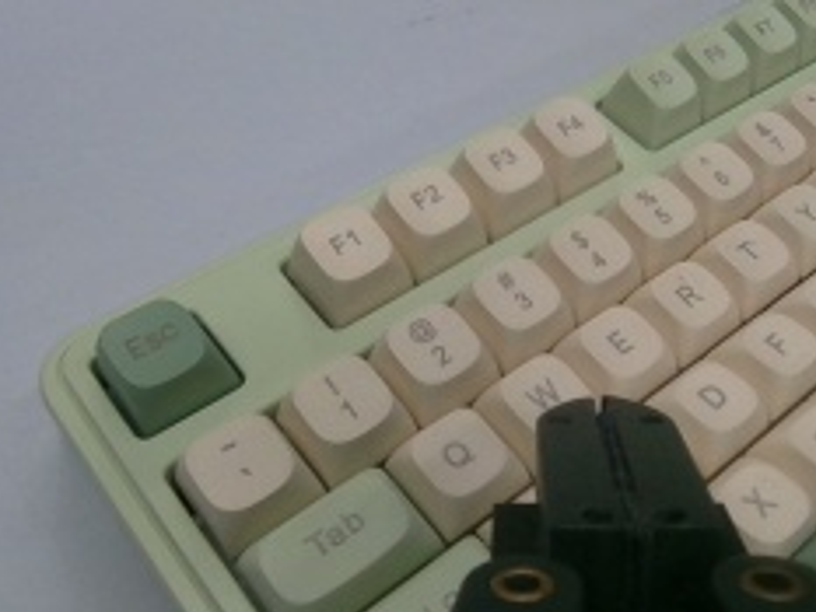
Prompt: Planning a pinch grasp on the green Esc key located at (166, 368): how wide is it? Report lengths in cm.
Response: 1.9 centimetres

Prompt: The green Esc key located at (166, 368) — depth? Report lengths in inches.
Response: 4.9 inches

